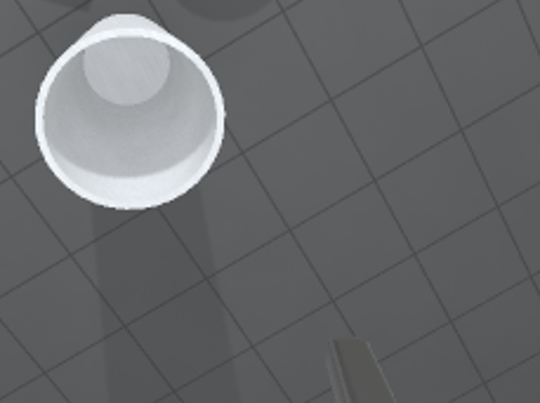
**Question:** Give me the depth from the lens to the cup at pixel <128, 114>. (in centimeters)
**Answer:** 36.9 cm.

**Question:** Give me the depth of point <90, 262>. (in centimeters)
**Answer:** 41.6 cm.

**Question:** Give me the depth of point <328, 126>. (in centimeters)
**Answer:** 41.3 cm.

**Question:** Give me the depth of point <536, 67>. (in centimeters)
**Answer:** 42.5 cm.

